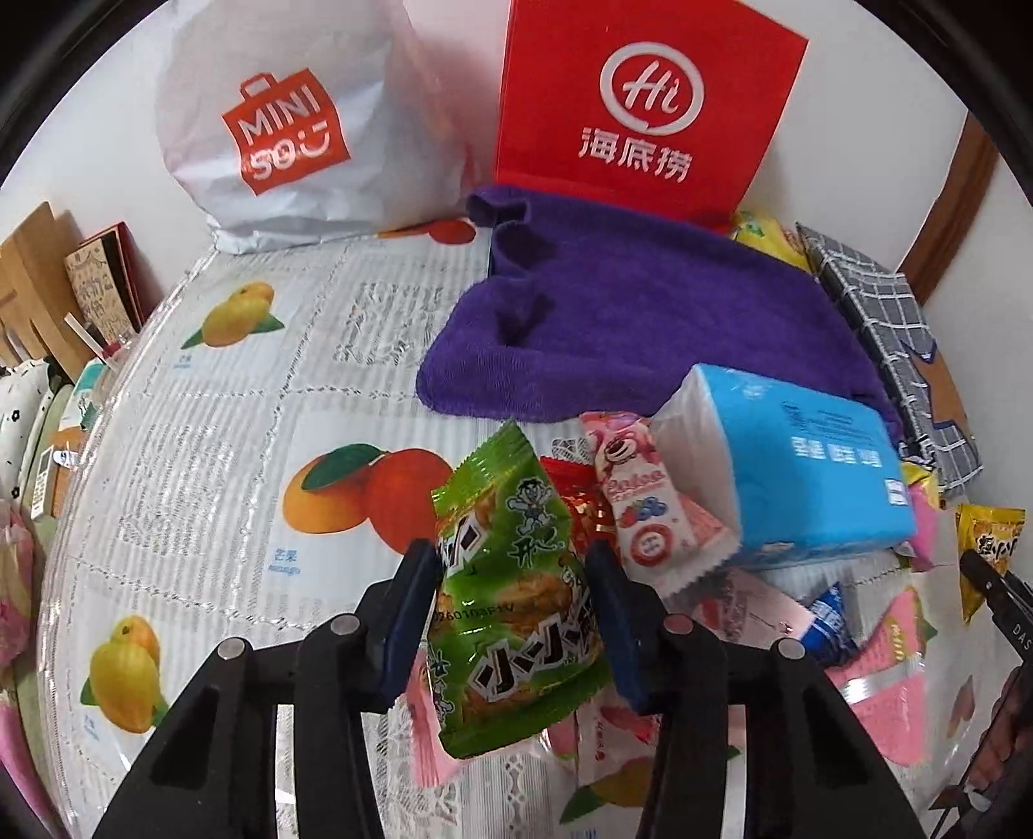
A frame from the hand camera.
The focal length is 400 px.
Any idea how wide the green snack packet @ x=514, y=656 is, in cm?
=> 4.0 cm
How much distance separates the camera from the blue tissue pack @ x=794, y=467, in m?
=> 0.133 m
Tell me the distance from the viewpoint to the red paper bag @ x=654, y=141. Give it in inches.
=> 9.1 in
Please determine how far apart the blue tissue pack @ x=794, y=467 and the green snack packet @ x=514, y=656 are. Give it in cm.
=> 13.1 cm
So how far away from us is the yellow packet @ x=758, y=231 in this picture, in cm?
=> 31.0 cm
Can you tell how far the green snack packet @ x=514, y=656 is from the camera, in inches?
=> 3.6 in
